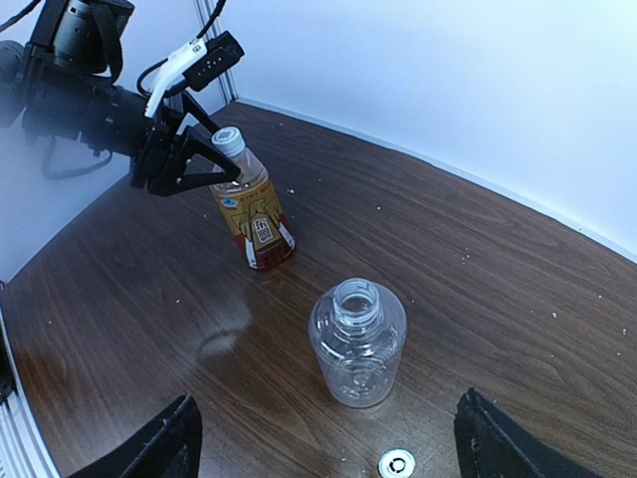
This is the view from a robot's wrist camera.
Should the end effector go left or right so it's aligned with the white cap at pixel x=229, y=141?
left
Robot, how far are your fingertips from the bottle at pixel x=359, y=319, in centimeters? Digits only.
10.6
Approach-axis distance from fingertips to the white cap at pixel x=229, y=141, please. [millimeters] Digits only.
252
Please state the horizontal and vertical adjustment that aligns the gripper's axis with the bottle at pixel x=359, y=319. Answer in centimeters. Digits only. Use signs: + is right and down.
2.0, 3.6
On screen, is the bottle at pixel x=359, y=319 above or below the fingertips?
above
